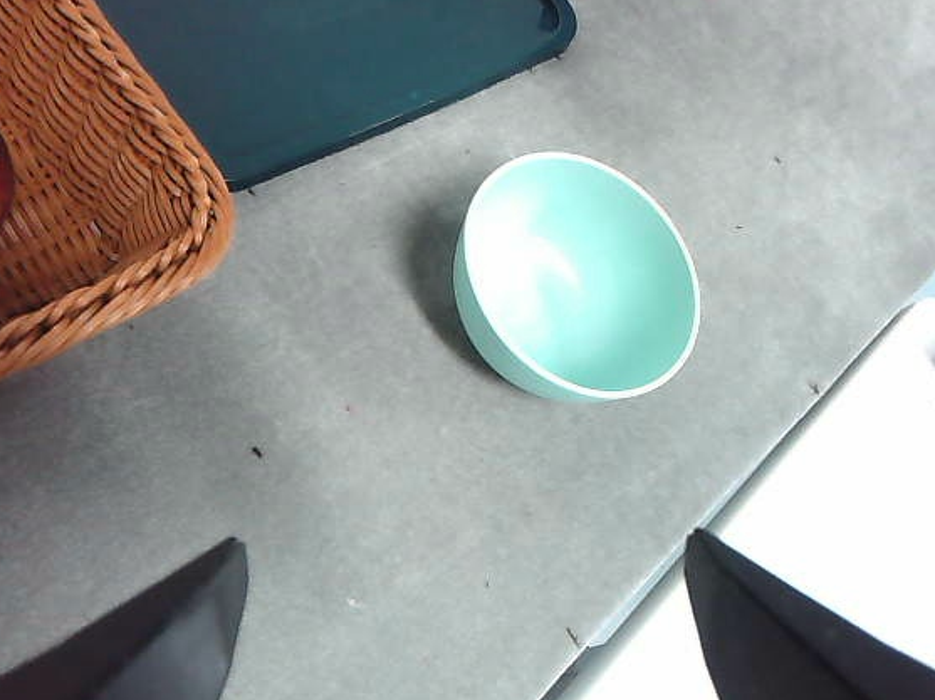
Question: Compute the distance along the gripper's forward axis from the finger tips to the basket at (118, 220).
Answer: It's 19.5 centimetres.

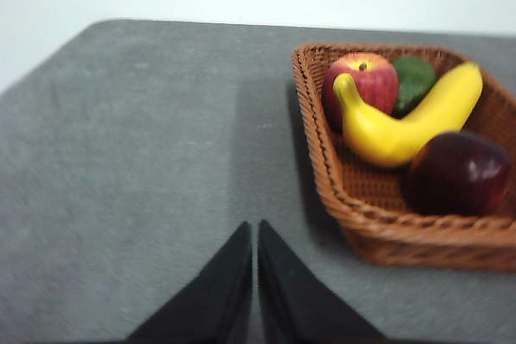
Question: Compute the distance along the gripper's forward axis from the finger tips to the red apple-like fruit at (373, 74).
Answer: It's 24.0 centimetres.

